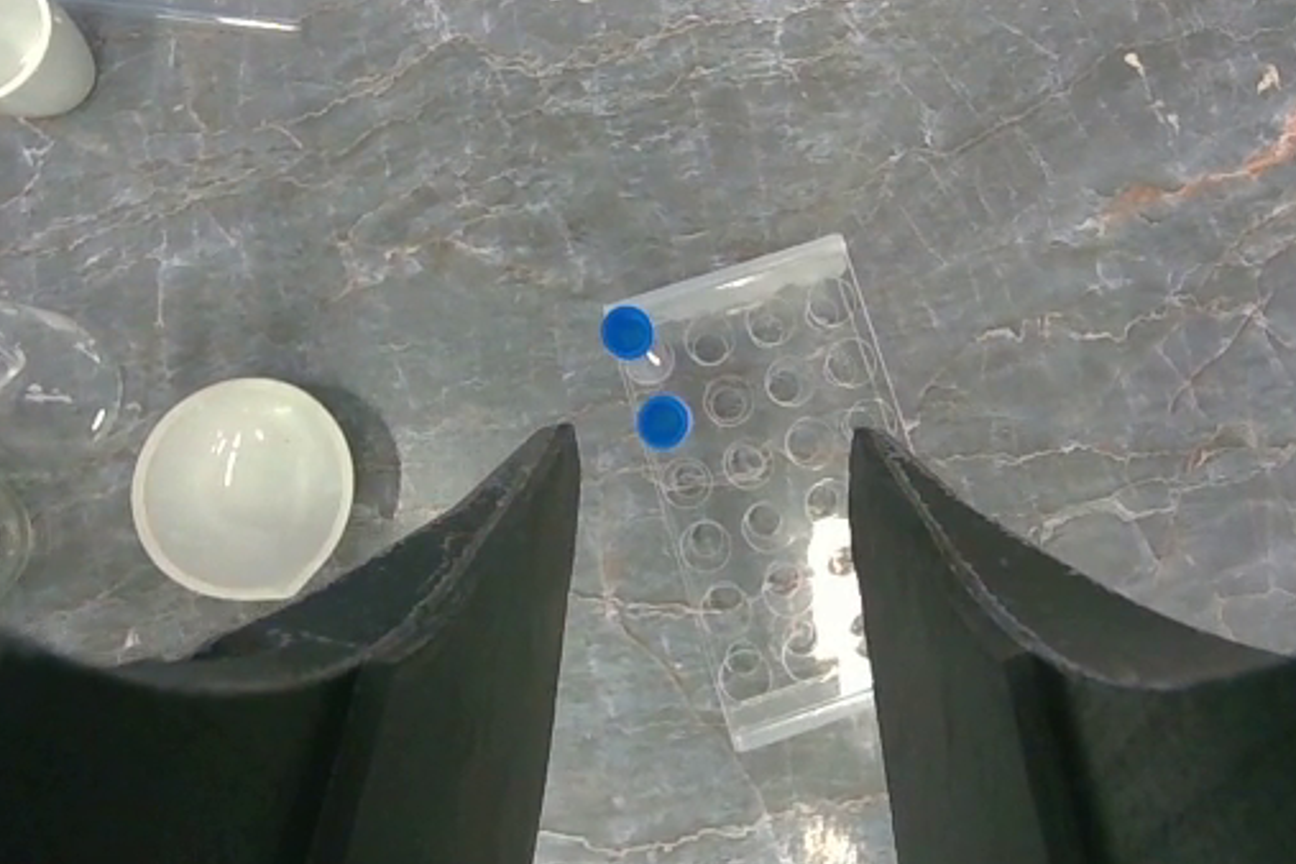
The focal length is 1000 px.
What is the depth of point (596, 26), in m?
0.34
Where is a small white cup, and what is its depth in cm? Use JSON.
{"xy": [3, 37], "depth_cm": 31.5}
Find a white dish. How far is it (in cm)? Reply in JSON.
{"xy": [241, 486], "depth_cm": 30.4}
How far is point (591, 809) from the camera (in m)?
0.30
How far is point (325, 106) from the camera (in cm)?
33.8
